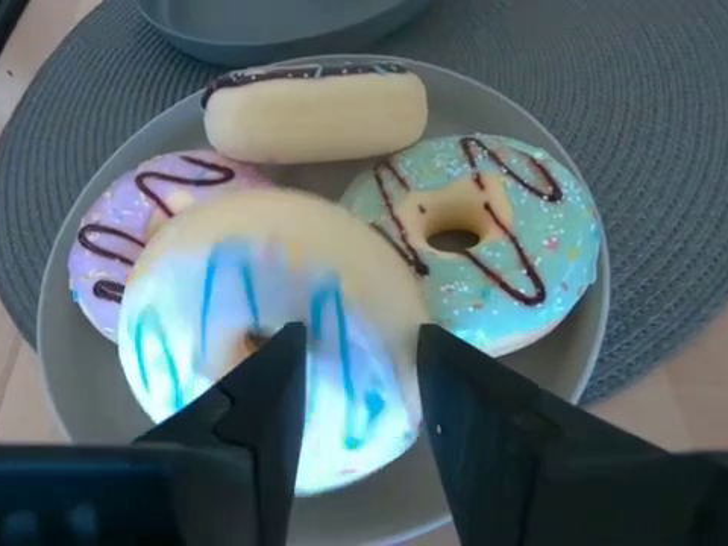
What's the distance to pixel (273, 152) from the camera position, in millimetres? 157mm
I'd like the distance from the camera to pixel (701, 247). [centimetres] 18.2cm
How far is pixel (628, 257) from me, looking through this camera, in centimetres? 18.3cm
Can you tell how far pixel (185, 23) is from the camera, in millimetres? 279mm
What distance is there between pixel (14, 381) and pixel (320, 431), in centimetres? 14.2cm
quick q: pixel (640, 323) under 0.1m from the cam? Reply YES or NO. NO
